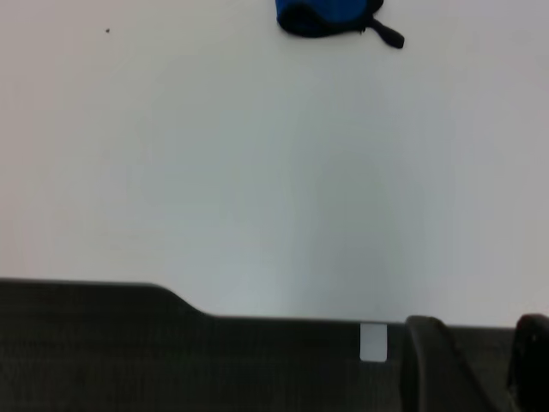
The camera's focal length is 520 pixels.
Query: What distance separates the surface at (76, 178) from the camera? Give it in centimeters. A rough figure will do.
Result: I'd say 47 centimeters.
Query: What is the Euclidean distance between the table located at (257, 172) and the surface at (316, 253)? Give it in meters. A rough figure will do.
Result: Somewhere around 0.09 meters.
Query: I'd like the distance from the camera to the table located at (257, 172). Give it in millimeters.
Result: Close to 476 millimeters.
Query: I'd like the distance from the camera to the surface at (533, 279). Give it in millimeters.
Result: Estimated at 450 millimeters.
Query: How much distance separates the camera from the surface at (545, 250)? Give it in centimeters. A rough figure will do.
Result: I'd say 46 centimeters.
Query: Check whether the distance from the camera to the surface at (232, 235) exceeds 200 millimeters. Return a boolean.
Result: true
